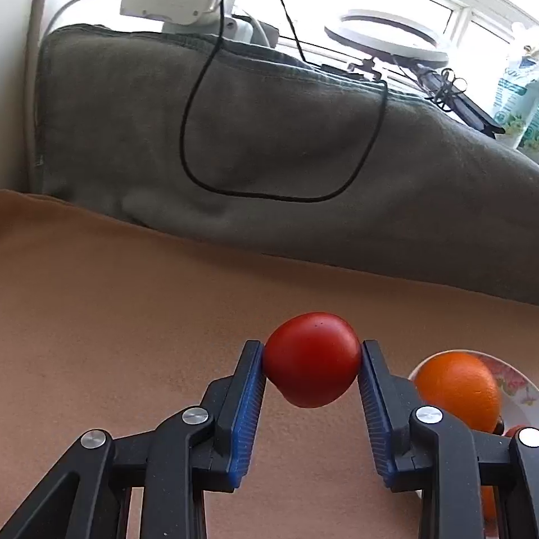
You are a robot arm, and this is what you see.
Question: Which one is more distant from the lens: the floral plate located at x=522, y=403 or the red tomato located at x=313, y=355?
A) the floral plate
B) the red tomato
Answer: A

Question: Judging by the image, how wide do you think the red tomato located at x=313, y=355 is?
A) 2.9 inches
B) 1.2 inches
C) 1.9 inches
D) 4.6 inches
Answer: B

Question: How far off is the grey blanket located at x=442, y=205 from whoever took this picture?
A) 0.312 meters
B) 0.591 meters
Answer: A

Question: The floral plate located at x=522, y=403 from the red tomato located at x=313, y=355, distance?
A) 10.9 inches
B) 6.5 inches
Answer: A

